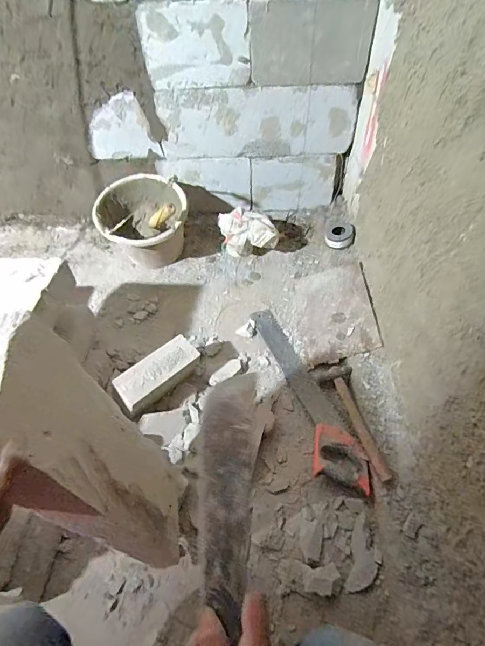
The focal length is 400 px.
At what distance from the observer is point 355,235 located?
48.89 inches

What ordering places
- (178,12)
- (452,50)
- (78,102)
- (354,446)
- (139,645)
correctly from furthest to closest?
(78,102)
(178,12)
(354,446)
(139,645)
(452,50)

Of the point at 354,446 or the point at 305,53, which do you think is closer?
the point at 354,446

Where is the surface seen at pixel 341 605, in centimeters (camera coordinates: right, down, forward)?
(17.9, 51.0, 73.0)

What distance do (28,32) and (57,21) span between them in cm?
8.0

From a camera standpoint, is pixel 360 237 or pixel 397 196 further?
pixel 360 237

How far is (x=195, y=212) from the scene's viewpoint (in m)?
1.399

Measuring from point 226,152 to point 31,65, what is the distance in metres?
0.574

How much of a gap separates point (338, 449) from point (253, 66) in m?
1.008

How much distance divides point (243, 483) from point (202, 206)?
46.25 inches

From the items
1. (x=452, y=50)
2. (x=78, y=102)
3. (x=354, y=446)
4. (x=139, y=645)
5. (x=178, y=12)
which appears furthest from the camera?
(x=78, y=102)

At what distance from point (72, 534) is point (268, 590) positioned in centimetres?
38.4

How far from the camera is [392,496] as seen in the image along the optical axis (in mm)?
795

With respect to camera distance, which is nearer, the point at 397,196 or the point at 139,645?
the point at 139,645

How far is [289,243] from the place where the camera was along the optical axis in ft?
4.470

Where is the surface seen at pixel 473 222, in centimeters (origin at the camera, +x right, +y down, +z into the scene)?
(33.8, -14.7, 59.2)

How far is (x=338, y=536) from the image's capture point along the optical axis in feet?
2.598

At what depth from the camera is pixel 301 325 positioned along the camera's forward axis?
3.734 feet

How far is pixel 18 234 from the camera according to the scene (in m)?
1.419

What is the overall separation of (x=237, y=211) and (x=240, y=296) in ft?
0.873

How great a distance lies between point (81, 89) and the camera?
3.746ft

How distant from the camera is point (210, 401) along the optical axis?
0.412 metres

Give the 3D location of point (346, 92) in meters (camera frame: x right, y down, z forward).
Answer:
(0.294, -0.649, 1.141)
